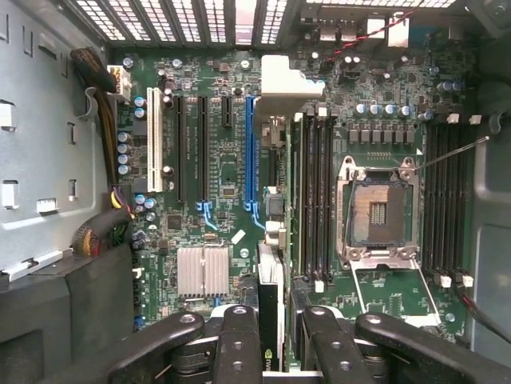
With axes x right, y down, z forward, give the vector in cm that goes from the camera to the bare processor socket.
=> (11.2, 1.3, 28.5)
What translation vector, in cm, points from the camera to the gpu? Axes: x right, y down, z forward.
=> (0.6, 5.1, 12.8)
